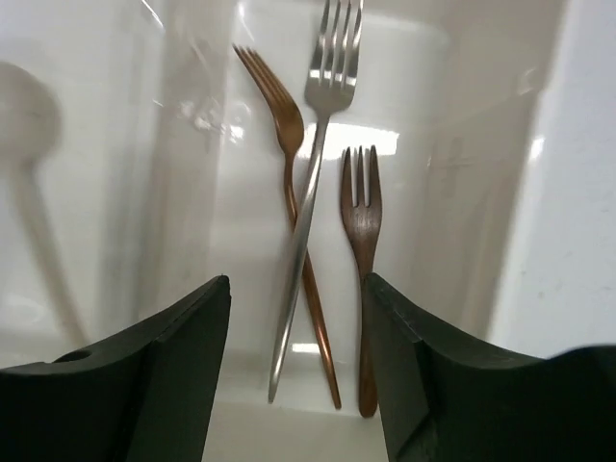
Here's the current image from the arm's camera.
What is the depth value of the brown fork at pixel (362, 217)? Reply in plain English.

The camera is separated from the brown fork at pixel (362, 217) by 21.7 cm.

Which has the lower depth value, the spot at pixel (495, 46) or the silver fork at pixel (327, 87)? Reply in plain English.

Looking at the spot at pixel (495, 46) and the silver fork at pixel (327, 87), what sits nearer the lens is the spot at pixel (495, 46).

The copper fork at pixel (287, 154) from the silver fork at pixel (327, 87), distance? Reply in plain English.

A straight line from the copper fork at pixel (287, 154) to the silver fork at pixel (327, 87) would be 4.3 cm long.

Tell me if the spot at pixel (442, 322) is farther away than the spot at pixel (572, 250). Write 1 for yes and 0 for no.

0

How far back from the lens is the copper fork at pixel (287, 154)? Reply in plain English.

In this image, the depth of the copper fork at pixel (287, 154) is roughly 21.1 cm.

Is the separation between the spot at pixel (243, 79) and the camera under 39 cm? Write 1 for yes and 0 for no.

1

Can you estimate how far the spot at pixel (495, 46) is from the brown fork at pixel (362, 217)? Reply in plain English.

The 3D distance between the brown fork at pixel (362, 217) and the spot at pixel (495, 46) comes to 10.3 cm.

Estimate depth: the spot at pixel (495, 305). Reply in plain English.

The estimated depth of the spot at pixel (495, 305) from the camera is 14.1 cm.

